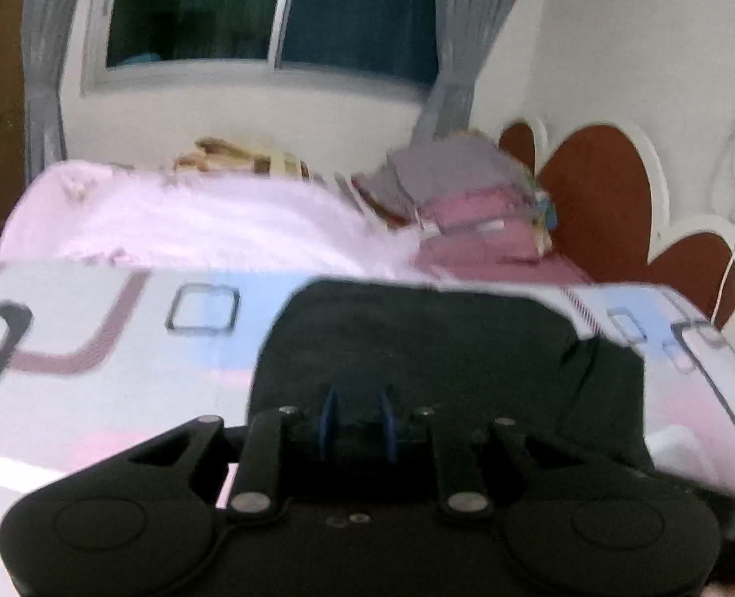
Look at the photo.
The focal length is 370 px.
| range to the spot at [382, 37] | 4.5 ft |
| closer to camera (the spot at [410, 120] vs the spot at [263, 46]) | The spot at [263, 46] |
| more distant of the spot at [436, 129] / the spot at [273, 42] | The spot at [436, 129] |
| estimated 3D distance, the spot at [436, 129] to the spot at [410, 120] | 0.4 ft |
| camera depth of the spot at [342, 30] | 4.3 ft |
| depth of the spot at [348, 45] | 4.5 ft |
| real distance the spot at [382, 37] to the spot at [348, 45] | 0.5 ft |
